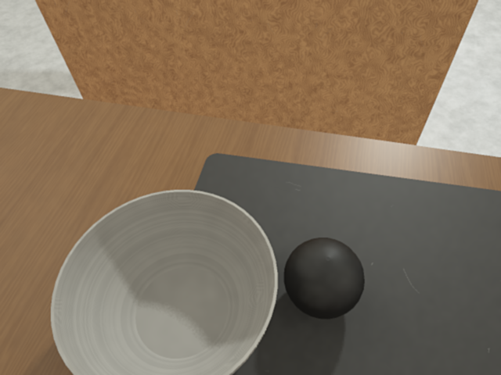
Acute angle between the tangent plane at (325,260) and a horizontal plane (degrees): 6
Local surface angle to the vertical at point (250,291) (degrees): 39
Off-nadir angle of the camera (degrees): 38
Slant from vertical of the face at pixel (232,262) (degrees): 42
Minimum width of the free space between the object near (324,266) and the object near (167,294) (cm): 1.3
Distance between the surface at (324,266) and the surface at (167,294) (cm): 12.5
